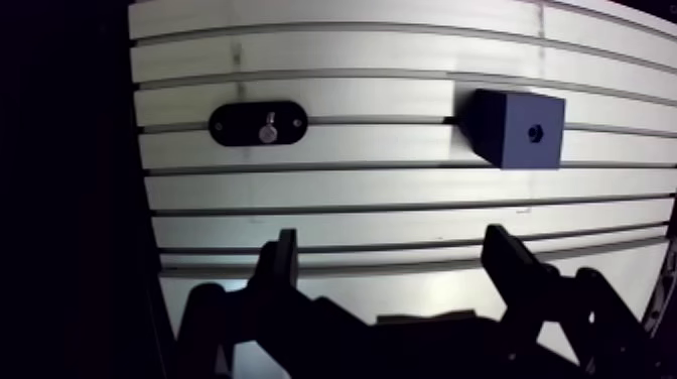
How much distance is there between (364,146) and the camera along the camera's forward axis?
41.3cm

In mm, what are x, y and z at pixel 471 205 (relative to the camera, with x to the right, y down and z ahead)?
(179, 14, 444)

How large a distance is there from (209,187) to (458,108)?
291mm

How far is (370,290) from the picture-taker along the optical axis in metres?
0.456

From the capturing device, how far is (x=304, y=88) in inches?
15.39

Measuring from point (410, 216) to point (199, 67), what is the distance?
0.287 m

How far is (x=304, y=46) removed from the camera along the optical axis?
0.377m

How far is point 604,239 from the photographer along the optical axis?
0.465m

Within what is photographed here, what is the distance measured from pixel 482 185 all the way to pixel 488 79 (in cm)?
12.5

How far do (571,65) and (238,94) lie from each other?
0.397 metres

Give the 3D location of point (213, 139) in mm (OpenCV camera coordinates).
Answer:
(-120, -58, 405)

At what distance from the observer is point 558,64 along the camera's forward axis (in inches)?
15.11

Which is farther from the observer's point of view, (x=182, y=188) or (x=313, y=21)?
(x=182, y=188)

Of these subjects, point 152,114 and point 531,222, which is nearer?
point 152,114

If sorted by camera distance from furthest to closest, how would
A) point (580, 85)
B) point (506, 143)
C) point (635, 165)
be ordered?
1. point (635, 165)
2. point (580, 85)
3. point (506, 143)

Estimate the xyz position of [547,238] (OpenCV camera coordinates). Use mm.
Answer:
(304, 61, 460)

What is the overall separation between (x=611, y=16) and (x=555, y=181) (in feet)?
0.796

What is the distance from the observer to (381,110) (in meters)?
0.400

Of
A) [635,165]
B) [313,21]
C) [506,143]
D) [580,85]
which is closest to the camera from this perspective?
[506,143]

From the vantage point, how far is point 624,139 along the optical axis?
41.5 centimetres

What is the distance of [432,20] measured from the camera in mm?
369

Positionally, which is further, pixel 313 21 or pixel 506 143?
pixel 313 21

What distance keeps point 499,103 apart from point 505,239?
0.794 ft
